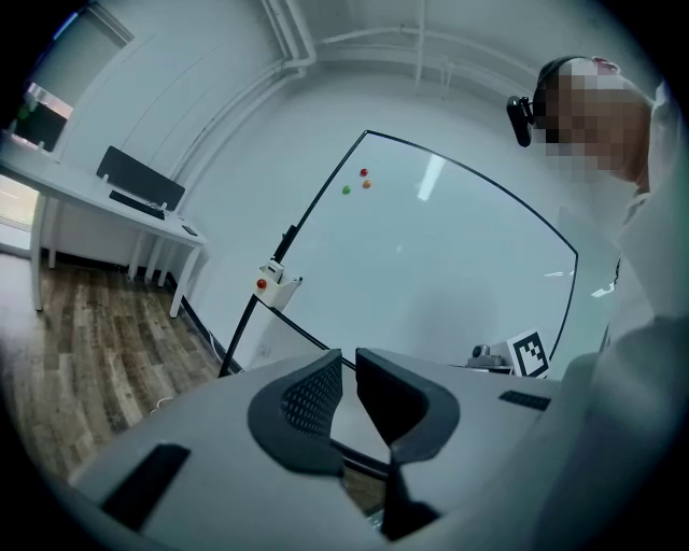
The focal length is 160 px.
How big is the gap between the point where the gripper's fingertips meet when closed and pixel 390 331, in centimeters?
43.4

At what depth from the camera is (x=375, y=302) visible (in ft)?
1.711

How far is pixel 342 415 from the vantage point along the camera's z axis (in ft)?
2.418

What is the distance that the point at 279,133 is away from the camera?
1296 mm

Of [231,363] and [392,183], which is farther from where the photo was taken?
[231,363]

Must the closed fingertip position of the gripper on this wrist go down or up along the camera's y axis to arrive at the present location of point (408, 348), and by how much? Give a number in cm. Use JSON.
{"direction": "down", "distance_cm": 19.2}

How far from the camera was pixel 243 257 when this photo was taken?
1120 millimetres

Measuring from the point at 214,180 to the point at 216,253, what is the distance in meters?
0.904

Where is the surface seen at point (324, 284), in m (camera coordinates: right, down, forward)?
(-0.074, 0.043, 0.565)

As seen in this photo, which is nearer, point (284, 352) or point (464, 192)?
point (464, 192)

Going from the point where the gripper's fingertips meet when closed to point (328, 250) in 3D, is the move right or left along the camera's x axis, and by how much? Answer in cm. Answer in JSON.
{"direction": "left", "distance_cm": 6.9}

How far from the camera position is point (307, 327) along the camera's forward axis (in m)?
0.557

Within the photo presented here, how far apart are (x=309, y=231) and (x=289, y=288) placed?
0.231m

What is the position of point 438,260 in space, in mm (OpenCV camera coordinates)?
(310, -38, 497)

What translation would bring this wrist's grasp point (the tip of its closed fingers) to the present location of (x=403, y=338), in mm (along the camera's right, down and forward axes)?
(177, 160, 376)

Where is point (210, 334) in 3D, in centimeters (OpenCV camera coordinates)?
(-113.8, 52.1, 108.7)

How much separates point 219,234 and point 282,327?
3.385 feet

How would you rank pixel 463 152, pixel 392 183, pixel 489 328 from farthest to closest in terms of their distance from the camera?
pixel 463 152
pixel 392 183
pixel 489 328

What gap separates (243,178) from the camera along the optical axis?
1.262 m

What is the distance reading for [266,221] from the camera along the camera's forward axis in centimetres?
112.8

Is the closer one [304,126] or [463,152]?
[463,152]

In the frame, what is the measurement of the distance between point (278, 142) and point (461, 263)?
5.926ft

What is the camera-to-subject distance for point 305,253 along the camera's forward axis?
23.55 inches

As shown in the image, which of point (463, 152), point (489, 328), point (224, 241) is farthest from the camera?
point (224, 241)

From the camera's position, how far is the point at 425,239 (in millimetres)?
515

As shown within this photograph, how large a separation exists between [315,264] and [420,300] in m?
0.381

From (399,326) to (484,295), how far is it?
31.4 centimetres
